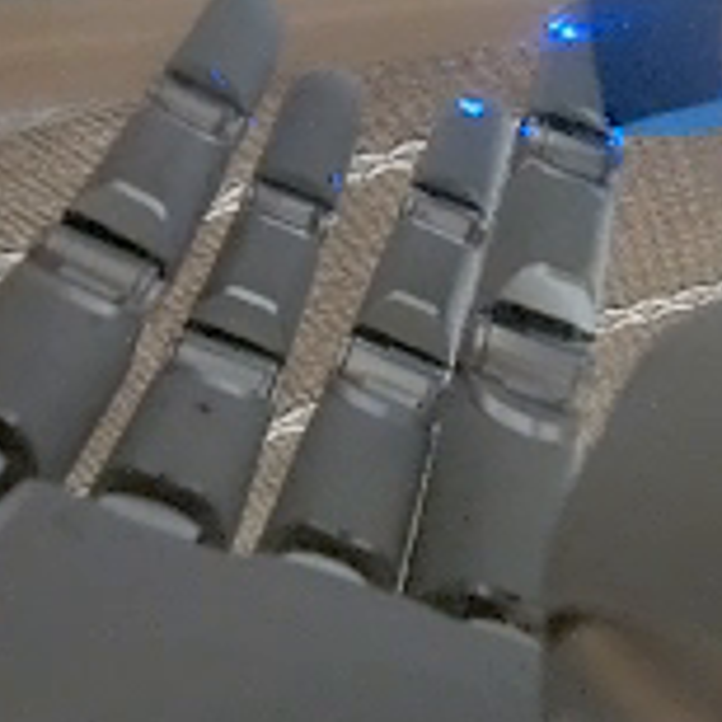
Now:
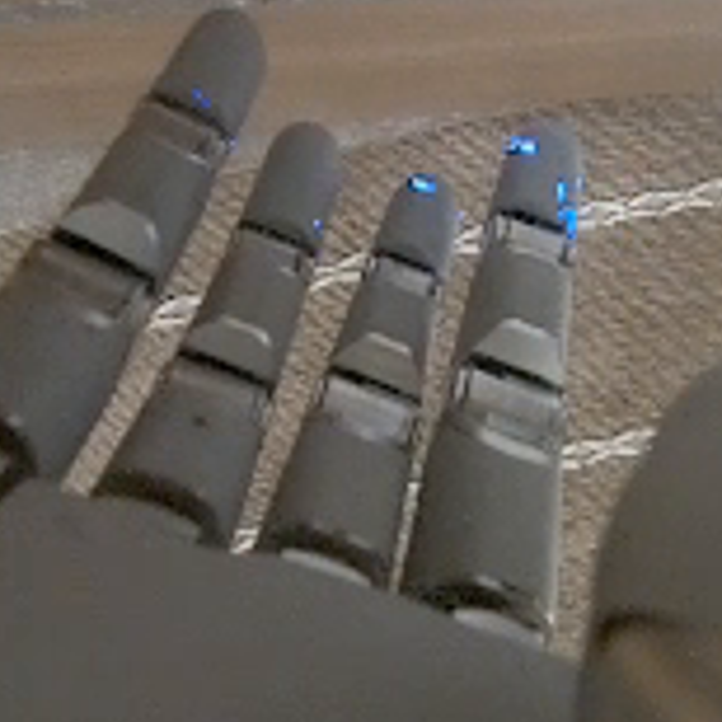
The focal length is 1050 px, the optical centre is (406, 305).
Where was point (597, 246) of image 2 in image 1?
hidden
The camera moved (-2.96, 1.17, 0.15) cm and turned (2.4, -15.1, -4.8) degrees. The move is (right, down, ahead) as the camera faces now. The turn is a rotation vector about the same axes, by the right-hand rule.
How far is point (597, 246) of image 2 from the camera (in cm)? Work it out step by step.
Same point in image 1: hidden, so can't triangulate
Depth ≈ 51.2 cm
